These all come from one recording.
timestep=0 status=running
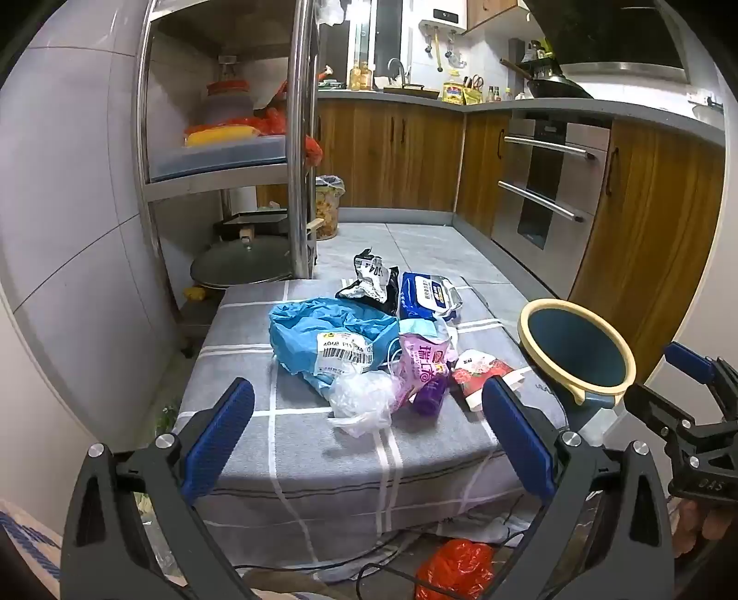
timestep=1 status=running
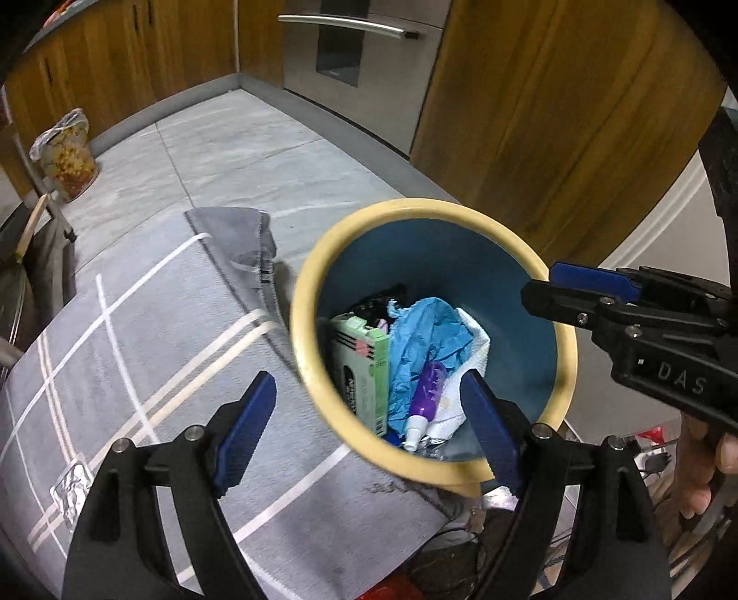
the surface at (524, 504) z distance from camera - 45 mm
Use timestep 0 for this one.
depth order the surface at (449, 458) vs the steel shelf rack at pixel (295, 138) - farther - the steel shelf rack at pixel (295, 138)
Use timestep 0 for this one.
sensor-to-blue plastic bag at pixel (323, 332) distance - 335 mm
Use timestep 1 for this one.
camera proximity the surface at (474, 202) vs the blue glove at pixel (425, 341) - the blue glove at pixel (425, 341)
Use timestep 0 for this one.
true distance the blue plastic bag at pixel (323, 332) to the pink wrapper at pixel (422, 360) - 124 mm
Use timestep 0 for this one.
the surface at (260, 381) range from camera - 343 mm
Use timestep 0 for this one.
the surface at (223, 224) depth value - 897 mm
